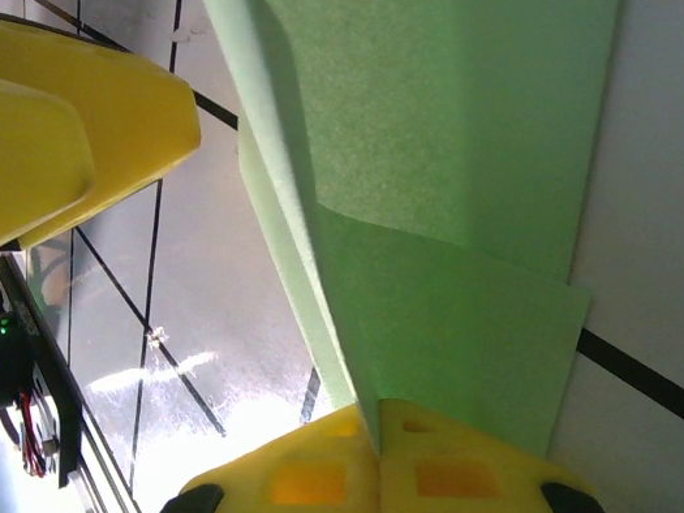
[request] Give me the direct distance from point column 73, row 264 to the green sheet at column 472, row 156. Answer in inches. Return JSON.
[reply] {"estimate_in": 10}
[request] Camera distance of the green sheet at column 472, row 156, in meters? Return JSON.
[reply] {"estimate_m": 0.09}
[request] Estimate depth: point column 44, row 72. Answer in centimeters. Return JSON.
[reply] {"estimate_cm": 12}
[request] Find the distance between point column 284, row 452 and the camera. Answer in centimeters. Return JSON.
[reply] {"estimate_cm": 7}
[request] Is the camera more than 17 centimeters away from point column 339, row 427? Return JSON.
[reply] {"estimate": false}
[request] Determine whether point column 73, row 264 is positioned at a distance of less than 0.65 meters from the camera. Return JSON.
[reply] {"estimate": true}
